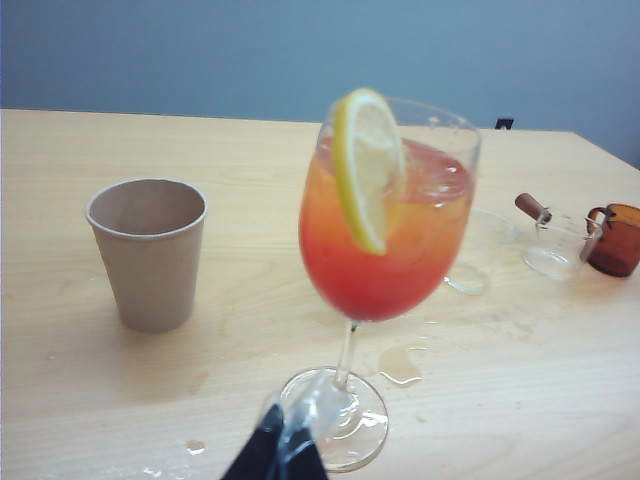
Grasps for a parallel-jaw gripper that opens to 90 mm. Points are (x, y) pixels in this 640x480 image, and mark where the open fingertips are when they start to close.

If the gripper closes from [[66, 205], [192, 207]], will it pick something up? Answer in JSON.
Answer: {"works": false, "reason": "slips"}

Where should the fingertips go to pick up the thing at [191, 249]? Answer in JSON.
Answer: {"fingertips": [[78, 245], [218, 235]]}

